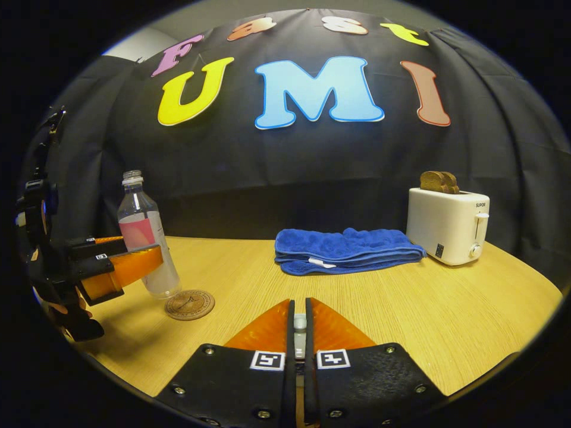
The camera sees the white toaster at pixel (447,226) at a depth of 27cm.
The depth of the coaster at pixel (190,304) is 24cm.
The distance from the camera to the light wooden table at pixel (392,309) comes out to 20cm.
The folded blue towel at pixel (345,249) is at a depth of 39cm.
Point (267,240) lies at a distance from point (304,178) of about 24cm.
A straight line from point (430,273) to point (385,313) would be 16cm long.
